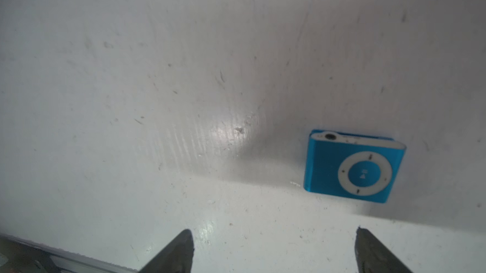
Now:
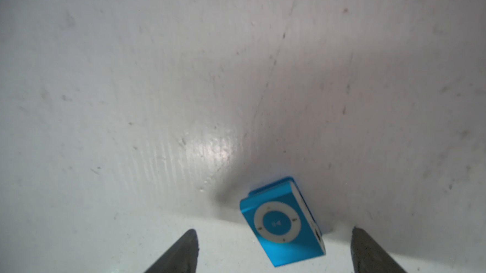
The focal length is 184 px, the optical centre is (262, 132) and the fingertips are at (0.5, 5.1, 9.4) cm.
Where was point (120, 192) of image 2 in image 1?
[164, 140]
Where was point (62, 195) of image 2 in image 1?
[112, 148]
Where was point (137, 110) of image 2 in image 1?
[175, 49]
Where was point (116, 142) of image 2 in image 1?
[157, 87]
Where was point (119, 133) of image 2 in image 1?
[159, 77]
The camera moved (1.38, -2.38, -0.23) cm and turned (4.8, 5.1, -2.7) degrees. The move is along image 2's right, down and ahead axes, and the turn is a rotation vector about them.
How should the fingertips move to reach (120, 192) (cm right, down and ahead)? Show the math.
Same point in image 1: (164, 140)
Lens distortion: small
With the camera's turn undone = (164, 140) rotated by (-4.8, -5.1, 2.7) degrees = (140, 151)
Parallax in y = 151 - 192 = -41 px
Pixels from centre = 151 - 132 = 19 px
Depth = (focal length * move down - pixels from centre * move ahead) / parallax = (184 * (-2.38) - 19 * (-0.23)) / (-41) = (-437.92 - (-4.37)) / (-41) = -433.55 / (-41) = 10.6 cm
Right of the camera ~ -8.3 cm
Down from the camera ~ 3.2 cm
Offset = (right, down, depth) - fingertips = (-8.3, 3.2, 10.6) - (0.5, 5.1, 9.4) = (-8.8, -1.9, 1.2) cm
Between the fingers? no
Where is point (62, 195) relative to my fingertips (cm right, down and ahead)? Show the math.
Same point in image 1: (112, 148)
Lens distortion: small
With the camera's turn undone = (112, 148) rotated by (-4.8, -5.1, 2.7) degrees = (80, 157)
Parallax in y = 157 - 195 = -38 px
Pixels from centre = 157 - 132 = 25 px
Depth = (focal length * move down - pixels from centre * move ahead) / parallax = (184 * (-2.38) - 25 * (-0.23)) / (-38) = (-437.92 - (-5.75)) / (-38) = -432.17 / (-38) = 11.4 cm
Right of the camera ~ -12.5 cm
Down from the camera ~ 3.6 cm
Offset = (right, down, depth) - fingertips = (-12.5, 3.6, 11.4) - (0.5, 5.1, 9.4) = (-13.0, -1.5, 2.0) cm
Between the fingers? no
